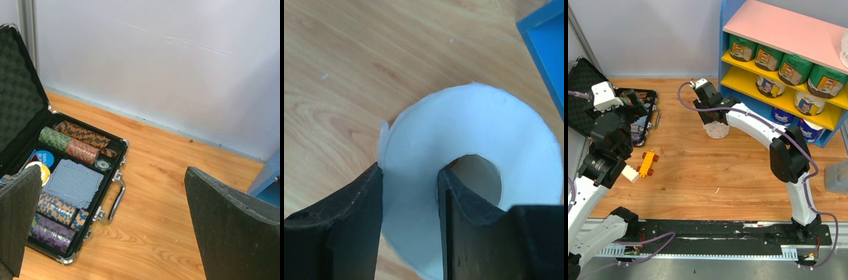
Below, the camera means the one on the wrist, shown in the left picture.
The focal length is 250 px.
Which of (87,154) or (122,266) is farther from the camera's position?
(87,154)

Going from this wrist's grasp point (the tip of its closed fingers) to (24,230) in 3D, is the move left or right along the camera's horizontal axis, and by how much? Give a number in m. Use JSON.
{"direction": "left", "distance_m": 0.039}

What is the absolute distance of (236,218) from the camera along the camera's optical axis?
0.094 meters

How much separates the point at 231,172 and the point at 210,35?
1.115 feet

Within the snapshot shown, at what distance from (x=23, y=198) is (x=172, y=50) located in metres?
0.536

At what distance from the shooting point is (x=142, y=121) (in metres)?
0.718

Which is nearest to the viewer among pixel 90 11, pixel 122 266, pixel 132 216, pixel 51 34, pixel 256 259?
pixel 256 259

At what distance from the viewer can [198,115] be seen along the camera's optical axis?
686mm

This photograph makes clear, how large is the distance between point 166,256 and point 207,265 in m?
0.401

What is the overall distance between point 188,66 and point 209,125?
0.185 m

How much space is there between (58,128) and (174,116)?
0.315 meters

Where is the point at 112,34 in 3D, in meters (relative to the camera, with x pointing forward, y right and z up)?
(0.580, -0.066, 0.245)

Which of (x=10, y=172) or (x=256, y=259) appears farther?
(x=10, y=172)

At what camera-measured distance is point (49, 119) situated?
0.580 meters

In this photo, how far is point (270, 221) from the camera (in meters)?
0.078

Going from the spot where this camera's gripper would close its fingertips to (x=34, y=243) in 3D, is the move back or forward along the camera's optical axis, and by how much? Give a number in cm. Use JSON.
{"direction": "forward", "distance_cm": 25.5}

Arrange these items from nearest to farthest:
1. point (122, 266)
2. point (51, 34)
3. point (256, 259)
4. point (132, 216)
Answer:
point (256, 259) < point (122, 266) < point (132, 216) < point (51, 34)

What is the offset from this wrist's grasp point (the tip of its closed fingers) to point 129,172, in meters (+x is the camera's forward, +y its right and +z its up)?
(0.439, -0.009, -0.058)

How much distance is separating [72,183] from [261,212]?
1.492 feet

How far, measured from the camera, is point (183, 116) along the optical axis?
0.699 meters

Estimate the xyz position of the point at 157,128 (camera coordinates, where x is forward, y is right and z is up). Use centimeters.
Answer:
(71.2, 4.7, 3.3)

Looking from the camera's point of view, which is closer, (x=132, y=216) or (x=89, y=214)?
(x=89, y=214)

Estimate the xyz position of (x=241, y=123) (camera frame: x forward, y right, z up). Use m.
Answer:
(0.674, 0.257, 0.043)

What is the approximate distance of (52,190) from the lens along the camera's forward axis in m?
0.478

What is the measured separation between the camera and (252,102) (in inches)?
24.67

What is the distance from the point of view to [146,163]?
620 millimetres

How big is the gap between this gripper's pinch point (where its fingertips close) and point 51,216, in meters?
0.343
